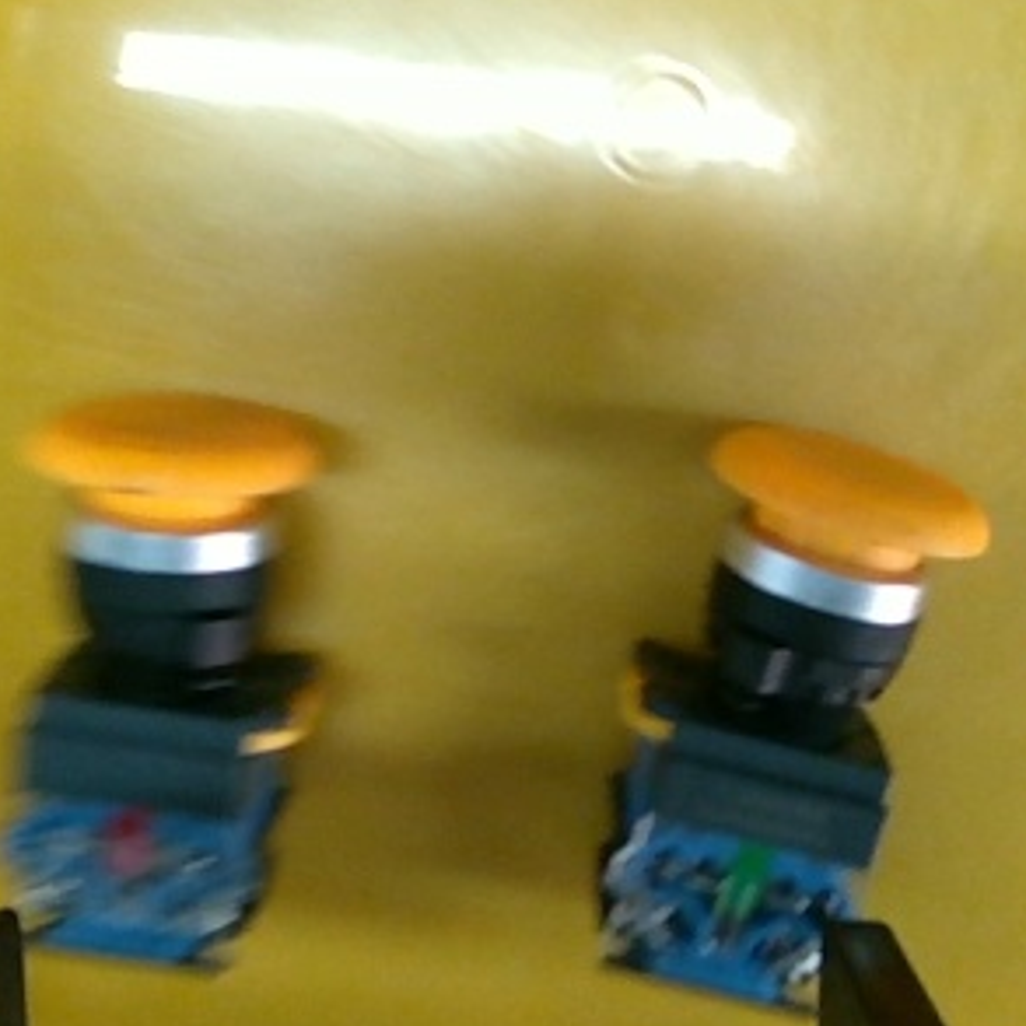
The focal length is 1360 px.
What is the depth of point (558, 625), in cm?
21.4
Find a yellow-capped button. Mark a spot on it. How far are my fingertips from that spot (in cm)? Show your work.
Where the fingertips would meet: at (434, 954), depth ≈ 16.4 cm
Yellow-capped button: at (845, 505), depth ≈ 18.2 cm
Forward = object depth − fingertip depth = 18.2 − 16.4 = 1.8 cm
Right of the fingertips ≈ 5.4 cm
Down from the fingertips ≈ -5.4 cm
Straight-line distance = √(forward² + right² + down²) = √(1.8² + 5.4² + (-5.4)²) = 7.8 cm
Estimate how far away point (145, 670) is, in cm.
19.2
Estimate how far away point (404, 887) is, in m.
0.223
